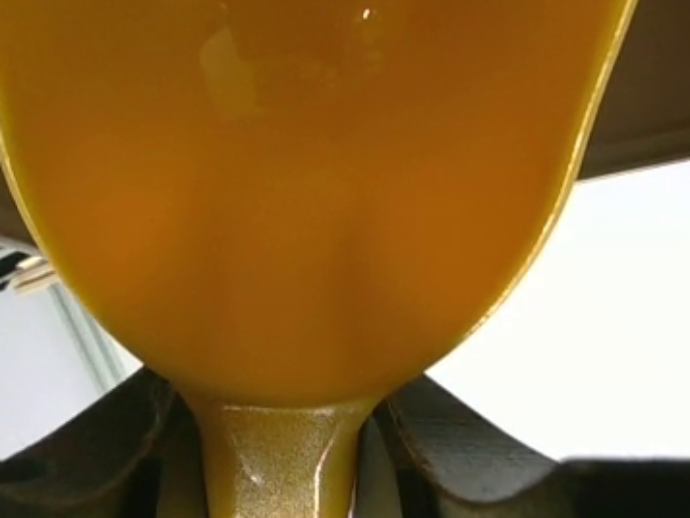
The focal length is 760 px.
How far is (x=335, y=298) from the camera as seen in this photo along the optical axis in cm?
9.0

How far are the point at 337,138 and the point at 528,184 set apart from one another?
0.023 meters

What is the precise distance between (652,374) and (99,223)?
637 mm

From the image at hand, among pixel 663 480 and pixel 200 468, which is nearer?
pixel 663 480

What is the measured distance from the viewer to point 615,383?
66.7 centimetres

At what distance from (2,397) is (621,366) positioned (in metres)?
0.623

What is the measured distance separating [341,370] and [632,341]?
1.993 feet

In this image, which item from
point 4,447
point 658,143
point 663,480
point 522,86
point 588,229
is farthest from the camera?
point 4,447

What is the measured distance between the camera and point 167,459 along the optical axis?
0.251ft

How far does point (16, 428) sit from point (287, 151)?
2.712ft

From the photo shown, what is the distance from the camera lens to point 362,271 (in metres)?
0.090

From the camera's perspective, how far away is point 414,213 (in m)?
0.090

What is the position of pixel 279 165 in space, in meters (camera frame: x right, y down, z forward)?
(-0.008, -0.012, 0.092)

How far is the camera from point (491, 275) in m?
0.088

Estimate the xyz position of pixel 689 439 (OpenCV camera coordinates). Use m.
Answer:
(0.284, 0.148, 0.658)

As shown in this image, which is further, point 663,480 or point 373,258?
point 373,258

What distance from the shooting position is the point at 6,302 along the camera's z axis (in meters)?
0.834

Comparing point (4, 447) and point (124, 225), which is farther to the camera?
point (4, 447)

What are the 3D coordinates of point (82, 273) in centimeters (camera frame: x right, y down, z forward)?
(-3.1, 0.2, 8.6)

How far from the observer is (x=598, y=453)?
69.8cm

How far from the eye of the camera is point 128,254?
8.7 centimetres

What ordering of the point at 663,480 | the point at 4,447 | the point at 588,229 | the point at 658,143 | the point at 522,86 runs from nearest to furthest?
1. the point at 663,480
2. the point at 522,86
3. the point at 658,143
4. the point at 588,229
5. the point at 4,447
